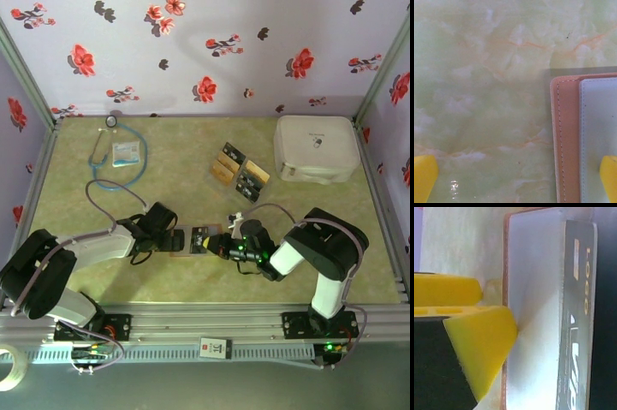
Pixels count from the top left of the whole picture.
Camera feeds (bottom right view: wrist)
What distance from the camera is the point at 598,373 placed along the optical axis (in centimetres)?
11.4

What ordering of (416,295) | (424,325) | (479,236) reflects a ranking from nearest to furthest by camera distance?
(424,325) < (416,295) < (479,236)

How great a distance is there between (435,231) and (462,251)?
0.521 feet

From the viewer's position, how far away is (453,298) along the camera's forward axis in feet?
0.837

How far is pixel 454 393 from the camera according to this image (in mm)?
141

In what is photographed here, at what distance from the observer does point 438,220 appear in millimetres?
442

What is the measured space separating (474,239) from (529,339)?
144mm

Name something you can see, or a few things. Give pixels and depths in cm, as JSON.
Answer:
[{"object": "black credit card", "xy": [577, 317], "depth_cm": 10.7}]

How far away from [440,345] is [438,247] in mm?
318

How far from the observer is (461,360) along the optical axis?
140 mm

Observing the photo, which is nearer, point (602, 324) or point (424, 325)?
point (602, 324)

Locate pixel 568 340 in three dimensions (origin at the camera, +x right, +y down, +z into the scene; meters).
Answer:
(0.017, 0.010, 0.117)

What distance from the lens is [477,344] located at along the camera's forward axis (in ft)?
0.470

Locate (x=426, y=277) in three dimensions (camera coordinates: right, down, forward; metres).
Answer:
(-0.057, -0.021, 0.251)

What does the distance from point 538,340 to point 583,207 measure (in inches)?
2.23

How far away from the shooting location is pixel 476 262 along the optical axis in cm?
27.5

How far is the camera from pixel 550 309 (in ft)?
0.460
